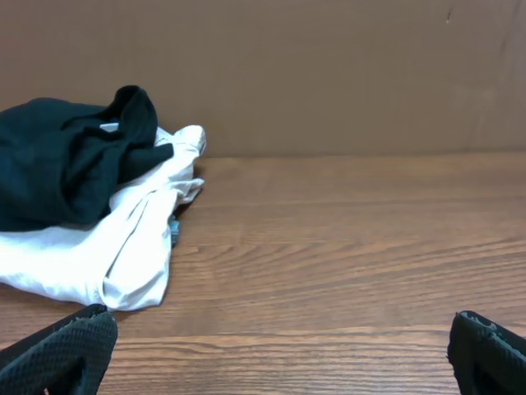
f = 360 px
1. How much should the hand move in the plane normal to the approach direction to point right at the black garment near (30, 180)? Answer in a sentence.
The sideways and vertical offset from the gripper's axis to the black garment near (30, 180) is 8.6 inches left and 1.9 inches down.
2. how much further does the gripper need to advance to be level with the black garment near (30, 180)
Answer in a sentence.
The black garment near (30, 180) lies ahead of the gripper tips, along the gripper axis, by 8.2 inches.
